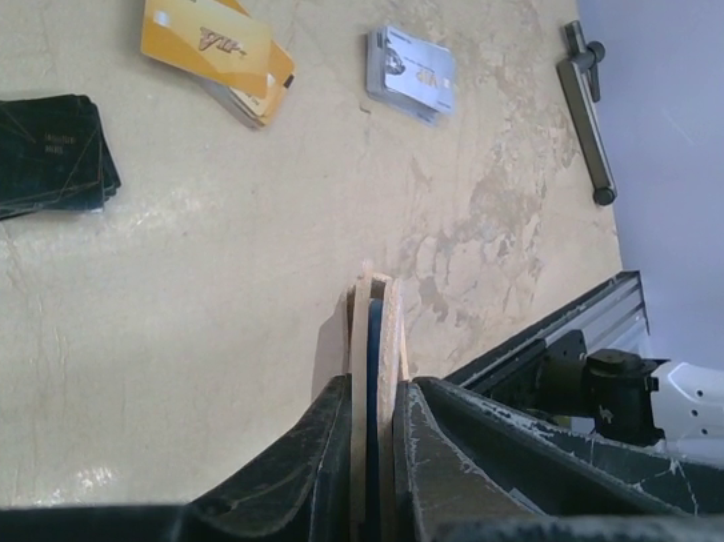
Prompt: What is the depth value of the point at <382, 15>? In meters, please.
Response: Roughly 0.522 m

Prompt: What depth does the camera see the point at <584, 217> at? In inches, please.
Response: Roughly 29.1 in

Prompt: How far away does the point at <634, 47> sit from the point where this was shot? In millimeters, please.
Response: Roughly 736 mm

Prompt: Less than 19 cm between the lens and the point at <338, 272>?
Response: No

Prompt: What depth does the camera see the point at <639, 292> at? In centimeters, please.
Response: Roughly 81.7 cm

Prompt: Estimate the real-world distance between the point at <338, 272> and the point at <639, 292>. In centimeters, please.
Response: Roughly 55.3 cm

